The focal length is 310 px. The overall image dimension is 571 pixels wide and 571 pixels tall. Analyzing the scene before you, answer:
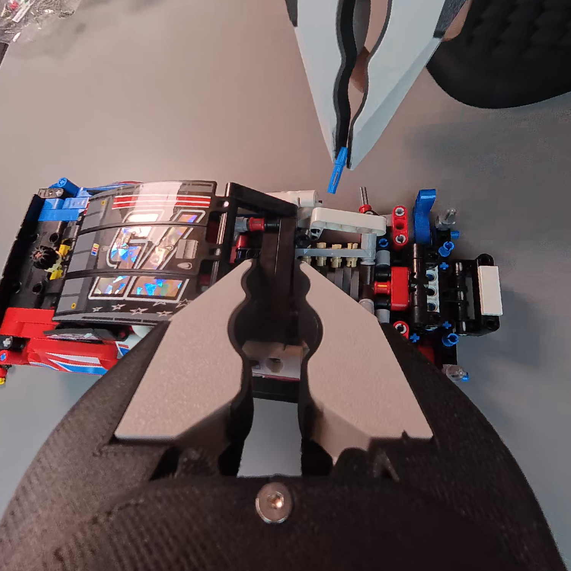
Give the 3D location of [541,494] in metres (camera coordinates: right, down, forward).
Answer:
(0.118, 0.096, 0.143)

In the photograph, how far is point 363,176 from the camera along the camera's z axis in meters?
0.212

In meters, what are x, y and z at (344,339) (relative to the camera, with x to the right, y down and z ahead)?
(0.017, 0.016, 0.089)

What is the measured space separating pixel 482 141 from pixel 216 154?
0.186 metres

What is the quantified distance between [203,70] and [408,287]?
0.260 m

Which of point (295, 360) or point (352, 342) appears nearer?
point (352, 342)

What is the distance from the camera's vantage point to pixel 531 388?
15.7 centimetres

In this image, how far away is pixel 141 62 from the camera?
0.293m

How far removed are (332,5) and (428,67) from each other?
135 millimetres

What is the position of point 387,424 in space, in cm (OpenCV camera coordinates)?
(2.2, 3.0, 6.7)

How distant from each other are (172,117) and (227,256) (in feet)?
0.632

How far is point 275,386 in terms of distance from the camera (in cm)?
16.3

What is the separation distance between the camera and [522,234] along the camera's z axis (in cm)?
18.1

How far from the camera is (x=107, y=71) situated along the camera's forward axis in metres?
0.299

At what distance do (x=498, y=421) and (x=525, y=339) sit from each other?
4.5 cm

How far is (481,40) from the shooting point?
20.4 cm

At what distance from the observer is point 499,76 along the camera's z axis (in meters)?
0.197

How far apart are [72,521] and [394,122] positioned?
255mm

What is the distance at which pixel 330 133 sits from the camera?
160mm
